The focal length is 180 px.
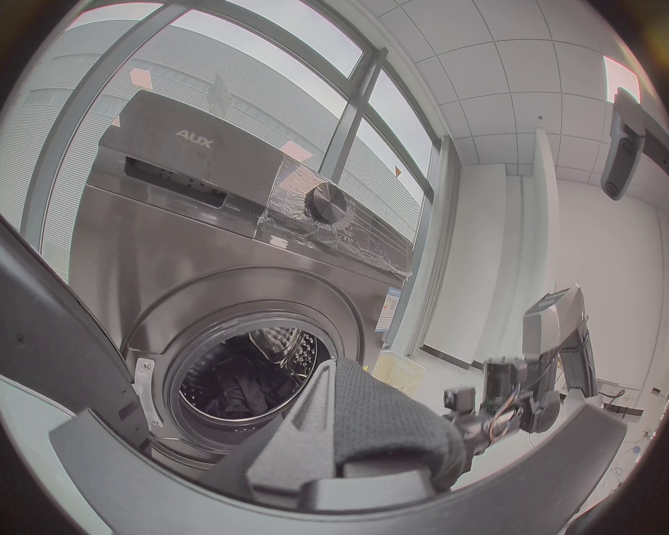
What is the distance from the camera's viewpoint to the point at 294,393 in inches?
15.39

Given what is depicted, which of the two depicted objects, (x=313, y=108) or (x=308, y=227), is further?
(x=313, y=108)

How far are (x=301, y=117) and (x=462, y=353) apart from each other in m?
2.95

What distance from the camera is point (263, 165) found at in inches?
7.37

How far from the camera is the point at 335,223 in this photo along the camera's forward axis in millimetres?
261

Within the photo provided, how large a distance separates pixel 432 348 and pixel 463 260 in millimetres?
1277

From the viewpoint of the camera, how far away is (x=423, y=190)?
1943 millimetres

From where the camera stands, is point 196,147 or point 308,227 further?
point 308,227

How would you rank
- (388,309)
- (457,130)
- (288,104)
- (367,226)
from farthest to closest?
1. (457,130)
2. (288,104)
3. (388,309)
4. (367,226)

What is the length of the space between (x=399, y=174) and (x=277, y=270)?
1813 mm

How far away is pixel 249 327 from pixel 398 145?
6.218 feet

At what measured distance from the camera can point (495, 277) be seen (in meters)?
1.83

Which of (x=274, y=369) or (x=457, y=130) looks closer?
(x=274, y=369)

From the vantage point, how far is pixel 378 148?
1.35 meters

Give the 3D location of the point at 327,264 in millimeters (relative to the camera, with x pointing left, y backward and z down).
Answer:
(10, -271, -3)

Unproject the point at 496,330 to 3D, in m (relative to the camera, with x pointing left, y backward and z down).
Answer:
(-2.089, -1.759, 0.822)

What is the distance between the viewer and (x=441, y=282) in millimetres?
2176

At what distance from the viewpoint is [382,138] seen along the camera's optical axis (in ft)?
4.45

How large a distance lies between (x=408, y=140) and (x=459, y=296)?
1999mm

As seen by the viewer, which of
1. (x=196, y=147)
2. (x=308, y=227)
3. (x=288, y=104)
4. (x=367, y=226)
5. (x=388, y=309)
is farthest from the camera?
(x=288, y=104)

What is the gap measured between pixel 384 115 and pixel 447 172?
3.736 ft

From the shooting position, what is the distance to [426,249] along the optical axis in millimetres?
1881

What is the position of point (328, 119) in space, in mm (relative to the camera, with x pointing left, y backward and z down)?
(41, -1046, -1029)
